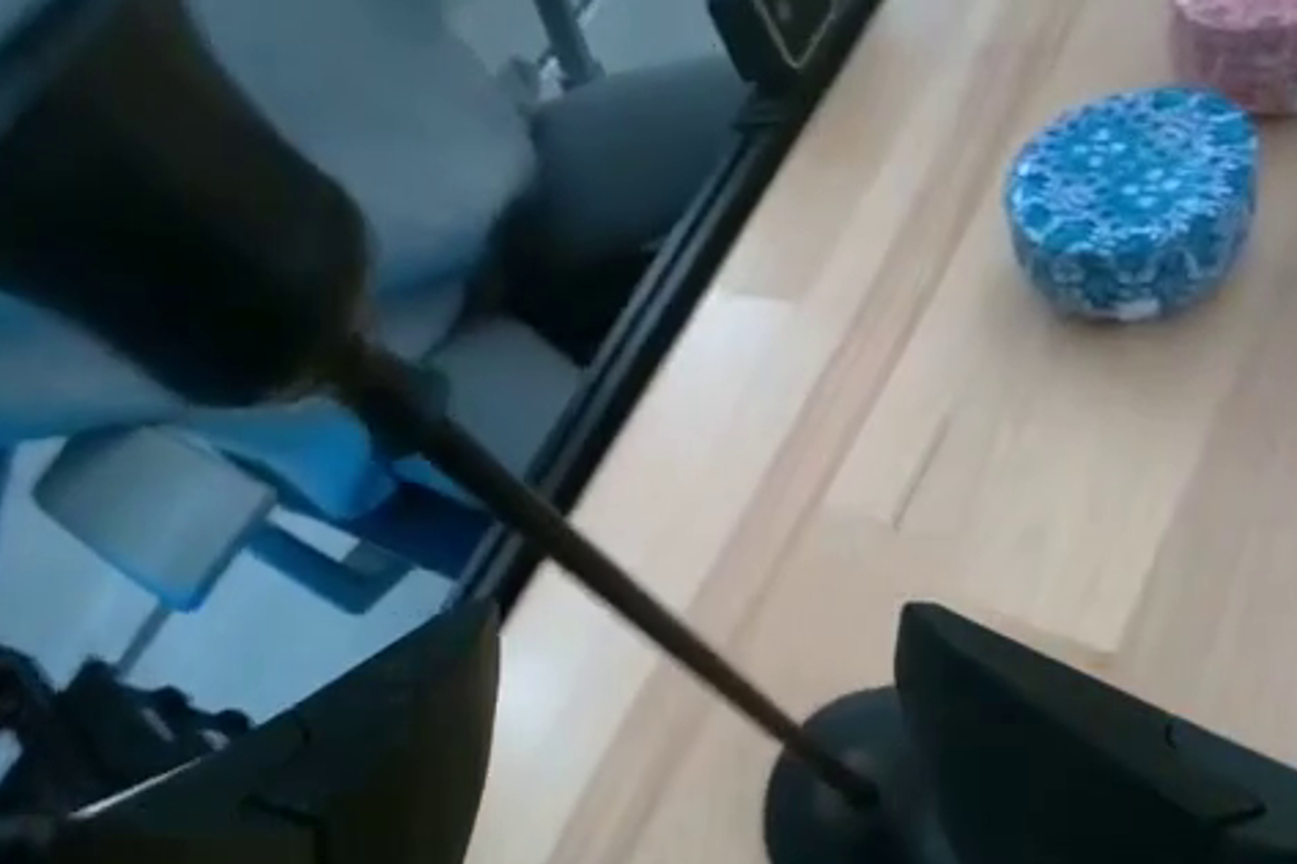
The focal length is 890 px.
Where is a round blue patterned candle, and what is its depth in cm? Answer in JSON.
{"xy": [1131, 182], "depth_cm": 23.9}
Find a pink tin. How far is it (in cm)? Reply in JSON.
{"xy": [1290, 53], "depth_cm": 24.6}
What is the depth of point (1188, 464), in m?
0.233
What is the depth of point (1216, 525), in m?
0.223
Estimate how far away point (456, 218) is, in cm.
70.0
